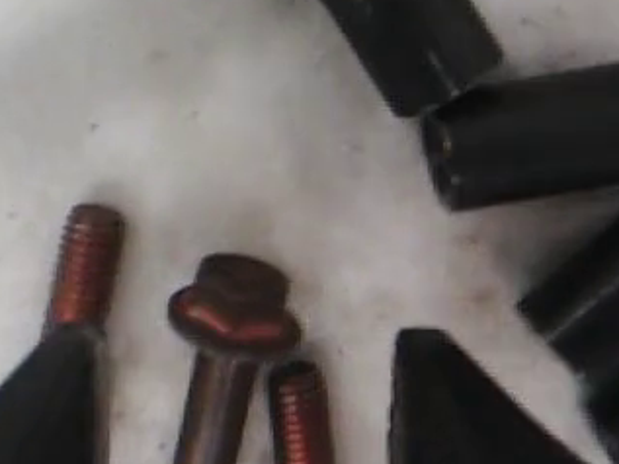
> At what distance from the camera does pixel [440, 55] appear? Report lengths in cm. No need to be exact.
About 13 centimetres.
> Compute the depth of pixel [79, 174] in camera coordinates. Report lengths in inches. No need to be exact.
About 6 inches.
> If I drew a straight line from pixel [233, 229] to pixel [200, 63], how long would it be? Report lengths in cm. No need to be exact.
About 3 centimetres.
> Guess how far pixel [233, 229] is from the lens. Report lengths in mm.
About 151 millimetres.
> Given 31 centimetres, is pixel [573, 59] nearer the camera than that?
Yes.
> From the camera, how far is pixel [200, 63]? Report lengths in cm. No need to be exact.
About 14 centimetres.
